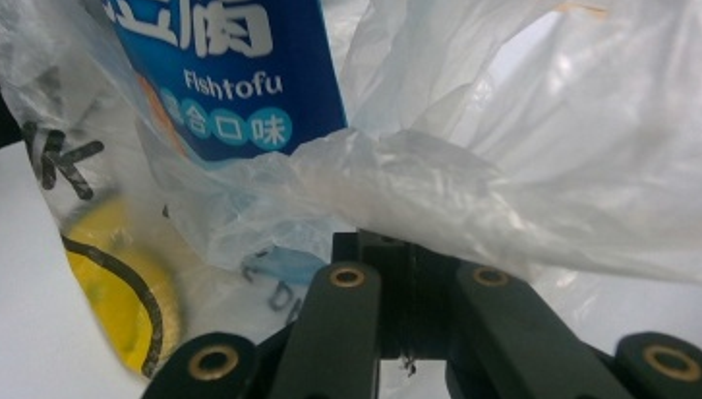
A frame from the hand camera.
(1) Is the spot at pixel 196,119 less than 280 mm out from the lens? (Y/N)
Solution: Y
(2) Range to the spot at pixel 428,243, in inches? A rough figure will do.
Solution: 3 in
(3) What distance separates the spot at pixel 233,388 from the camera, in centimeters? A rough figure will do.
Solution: 5 cm
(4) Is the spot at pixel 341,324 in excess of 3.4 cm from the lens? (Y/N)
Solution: Y
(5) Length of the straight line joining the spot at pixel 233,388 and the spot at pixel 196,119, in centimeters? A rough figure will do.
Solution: 12 cm
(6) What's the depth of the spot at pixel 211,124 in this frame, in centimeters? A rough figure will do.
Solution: 15 cm
